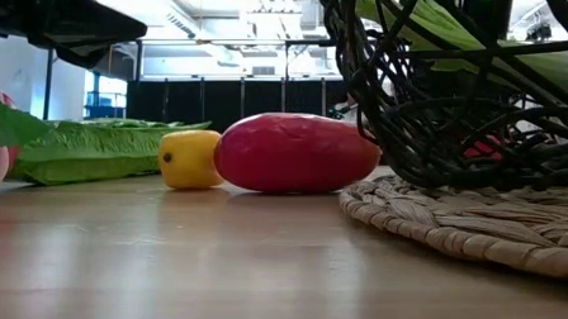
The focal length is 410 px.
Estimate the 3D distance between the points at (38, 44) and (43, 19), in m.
0.061
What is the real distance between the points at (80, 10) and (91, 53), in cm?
10.9
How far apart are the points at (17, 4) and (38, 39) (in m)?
0.056
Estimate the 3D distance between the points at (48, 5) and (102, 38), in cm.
4.7
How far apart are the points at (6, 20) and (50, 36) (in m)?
0.041
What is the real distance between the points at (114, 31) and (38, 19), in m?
0.057
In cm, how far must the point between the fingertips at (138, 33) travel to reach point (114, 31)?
2.0
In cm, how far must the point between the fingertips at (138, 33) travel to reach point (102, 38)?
3.1
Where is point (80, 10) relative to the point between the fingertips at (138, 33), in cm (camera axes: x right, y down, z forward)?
-4.7, -1.9, -1.4
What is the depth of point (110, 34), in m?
0.381
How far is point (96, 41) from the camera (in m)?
0.382
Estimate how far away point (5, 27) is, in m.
0.360
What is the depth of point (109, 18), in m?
0.382
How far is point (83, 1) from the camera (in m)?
0.375
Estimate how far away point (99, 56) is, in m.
0.473
